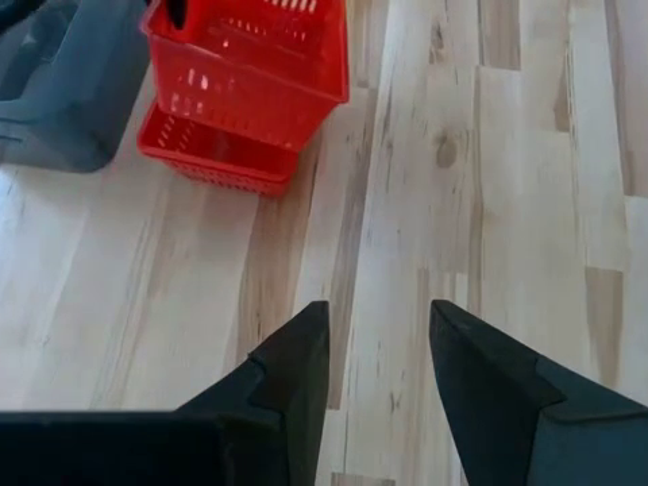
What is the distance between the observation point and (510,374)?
0.067 m

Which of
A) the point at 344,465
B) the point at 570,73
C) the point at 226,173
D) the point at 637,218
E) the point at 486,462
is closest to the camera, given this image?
the point at 486,462

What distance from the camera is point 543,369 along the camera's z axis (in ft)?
0.226

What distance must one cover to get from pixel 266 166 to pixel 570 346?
10.39 inches

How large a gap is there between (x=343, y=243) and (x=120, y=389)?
7.56 inches

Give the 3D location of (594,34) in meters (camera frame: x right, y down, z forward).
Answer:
(0.266, -0.205, 0.415)

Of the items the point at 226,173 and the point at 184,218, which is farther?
the point at 184,218

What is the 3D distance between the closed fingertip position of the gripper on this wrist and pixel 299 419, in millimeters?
49

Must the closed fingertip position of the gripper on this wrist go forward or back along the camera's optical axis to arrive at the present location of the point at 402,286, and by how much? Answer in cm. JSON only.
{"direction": "forward", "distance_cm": 22.5}

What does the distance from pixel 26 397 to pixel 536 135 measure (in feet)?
1.474

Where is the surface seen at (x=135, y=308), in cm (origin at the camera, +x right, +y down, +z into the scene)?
(-14.0, 4.9, 33.1)

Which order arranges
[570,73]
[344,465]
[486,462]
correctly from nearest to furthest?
[486,462] → [344,465] → [570,73]

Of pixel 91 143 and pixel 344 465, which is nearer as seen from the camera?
pixel 344 465

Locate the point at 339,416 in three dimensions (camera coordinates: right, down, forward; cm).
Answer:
(1.1, 12.1, 30.3)

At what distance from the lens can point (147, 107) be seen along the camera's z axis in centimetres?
39.3

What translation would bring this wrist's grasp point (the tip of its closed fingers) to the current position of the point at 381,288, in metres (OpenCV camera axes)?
(0.029, 0.015, 0.225)

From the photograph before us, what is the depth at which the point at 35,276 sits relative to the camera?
34.2 centimetres

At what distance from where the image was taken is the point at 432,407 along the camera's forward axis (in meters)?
0.304

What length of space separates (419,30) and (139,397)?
400mm

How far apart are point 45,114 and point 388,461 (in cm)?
32.5

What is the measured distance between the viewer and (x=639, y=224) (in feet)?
1.139

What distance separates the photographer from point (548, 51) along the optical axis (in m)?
0.409

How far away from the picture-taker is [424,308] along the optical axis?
1.074 feet

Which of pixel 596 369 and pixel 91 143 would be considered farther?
pixel 91 143

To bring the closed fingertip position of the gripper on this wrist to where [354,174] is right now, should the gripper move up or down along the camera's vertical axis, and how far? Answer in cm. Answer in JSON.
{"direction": "up", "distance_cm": 7.7}

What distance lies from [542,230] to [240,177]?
0.242 meters

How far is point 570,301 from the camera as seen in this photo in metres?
0.327
